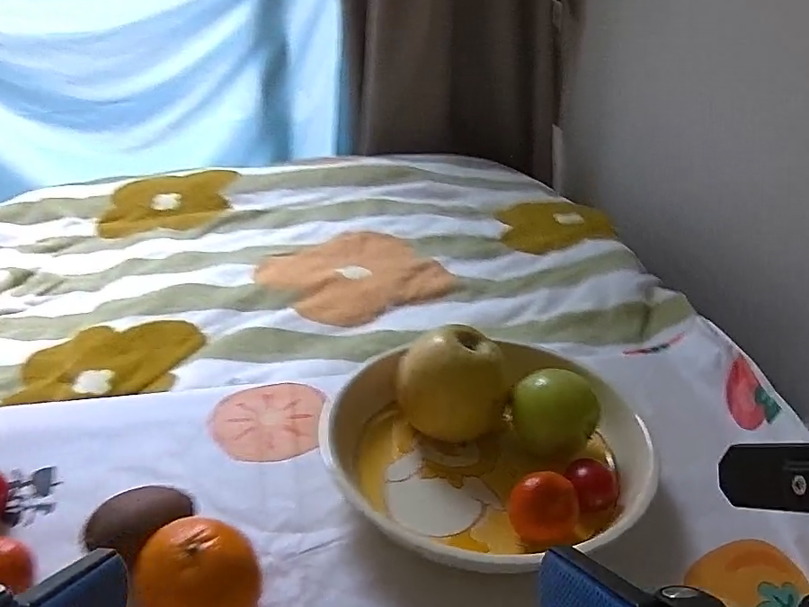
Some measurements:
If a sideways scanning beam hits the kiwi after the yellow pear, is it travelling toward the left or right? left
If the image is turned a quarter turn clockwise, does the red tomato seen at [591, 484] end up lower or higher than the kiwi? lower
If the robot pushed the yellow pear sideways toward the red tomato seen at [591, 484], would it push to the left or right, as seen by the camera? right
